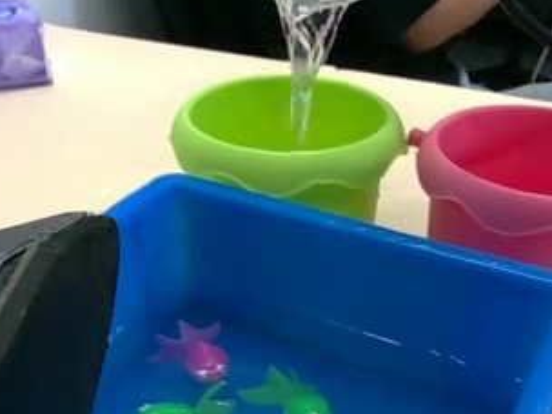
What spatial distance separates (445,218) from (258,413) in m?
0.132

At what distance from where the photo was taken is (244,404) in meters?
0.286

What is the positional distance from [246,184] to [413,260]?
0.091m

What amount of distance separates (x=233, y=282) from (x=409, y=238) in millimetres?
87

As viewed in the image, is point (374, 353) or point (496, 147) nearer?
point (374, 353)

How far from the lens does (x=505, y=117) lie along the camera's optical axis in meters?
0.394

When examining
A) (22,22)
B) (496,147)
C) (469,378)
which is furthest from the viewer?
(22,22)

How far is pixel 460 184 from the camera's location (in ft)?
1.063

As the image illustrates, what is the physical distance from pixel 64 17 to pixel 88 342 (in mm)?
903

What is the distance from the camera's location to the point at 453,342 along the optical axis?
0.282 m

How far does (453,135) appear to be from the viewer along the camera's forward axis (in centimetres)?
37.2

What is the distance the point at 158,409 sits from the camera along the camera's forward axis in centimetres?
27.6

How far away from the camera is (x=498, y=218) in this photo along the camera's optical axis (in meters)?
0.313

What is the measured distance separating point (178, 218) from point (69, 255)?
0.254 meters

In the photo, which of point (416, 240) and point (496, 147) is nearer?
point (416, 240)

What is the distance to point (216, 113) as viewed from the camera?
40.6 centimetres

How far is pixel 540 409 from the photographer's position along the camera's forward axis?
0.205m

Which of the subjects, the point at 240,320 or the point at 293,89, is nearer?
the point at 240,320

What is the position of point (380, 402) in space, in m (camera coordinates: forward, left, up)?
(0.287, -0.043, -0.081)

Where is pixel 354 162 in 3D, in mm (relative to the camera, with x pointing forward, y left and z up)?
(347, -38, 21)

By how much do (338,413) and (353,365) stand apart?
0.030 meters

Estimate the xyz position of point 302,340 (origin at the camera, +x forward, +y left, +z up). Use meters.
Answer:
(0.315, -0.011, -0.060)

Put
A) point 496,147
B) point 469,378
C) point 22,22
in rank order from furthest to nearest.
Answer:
point 22,22 → point 496,147 → point 469,378
